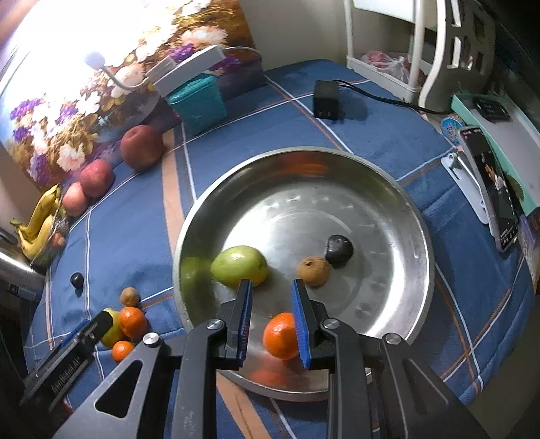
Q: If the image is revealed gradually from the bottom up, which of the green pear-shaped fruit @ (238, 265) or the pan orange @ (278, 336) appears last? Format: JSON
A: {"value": "the green pear-shaped fruit"}
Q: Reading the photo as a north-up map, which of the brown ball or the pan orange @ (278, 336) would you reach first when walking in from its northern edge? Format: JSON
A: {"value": "the brown ball"}
